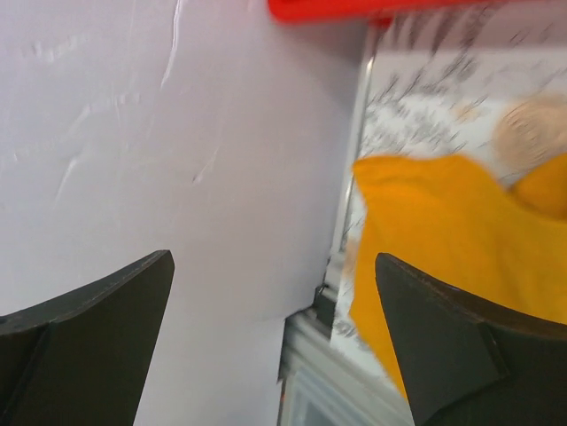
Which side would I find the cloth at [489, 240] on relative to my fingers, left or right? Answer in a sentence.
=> From the hand's current position, the cloth at [489, 240] is to the right.
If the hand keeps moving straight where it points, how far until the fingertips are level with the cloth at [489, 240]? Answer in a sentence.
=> Depth-wise, along the approach, the cloth at [489, 240] lies in front of the fingers by 4.2 cm.
